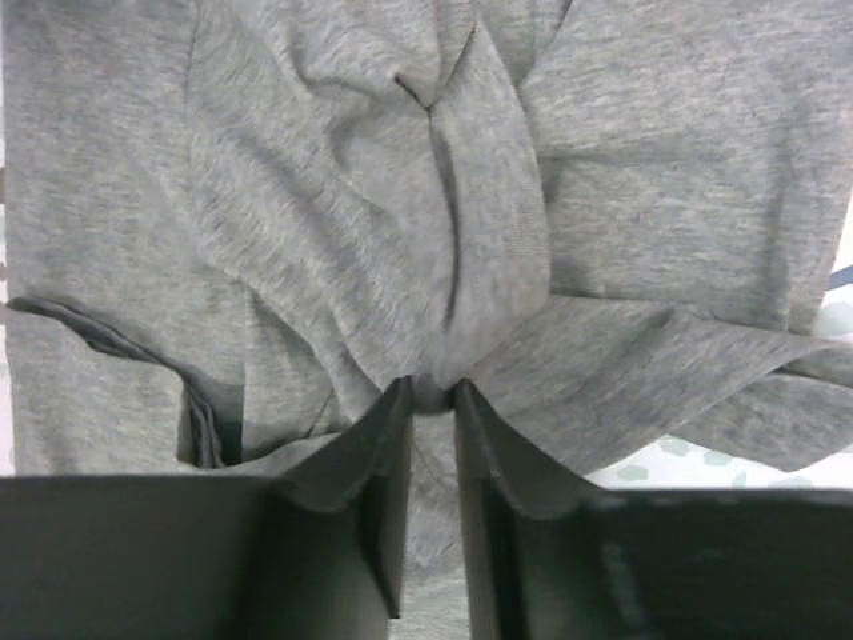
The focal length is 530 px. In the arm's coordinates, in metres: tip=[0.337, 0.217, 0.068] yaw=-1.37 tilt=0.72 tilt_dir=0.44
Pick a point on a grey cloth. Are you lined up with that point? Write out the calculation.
Grey cloth: pixel (573, 207)
Spot straight below the gripper: (440, 380)
Error right in the image ≈ 0.038 m
Error up in the image ≈ 0.052 m
Image right, in the arm's axes = (cos(yaw), sin(yaw)) = (cos(-1.37), sin(-1.37)) = (0.199, -0.980)
Image up, in the arm's axes = (-sin(yaw), cos(yaw)) = (0.980, 0.199)
Move = error right * image right + error up * image up = 0.038 * (0.199, -0.980) + 0.052 * (0.980, 0.199) = (0.059, -0.027) m
Target = tip + move = (0.337, 0.217) + (0.059, -0.027) = (0.396, 0.190) m
Distance to move = sqrt(0.059^2 + (-0.027)^2) = 0.065 m
Lined up (within 0.02 m)? 0.065 >= 0.02, so no
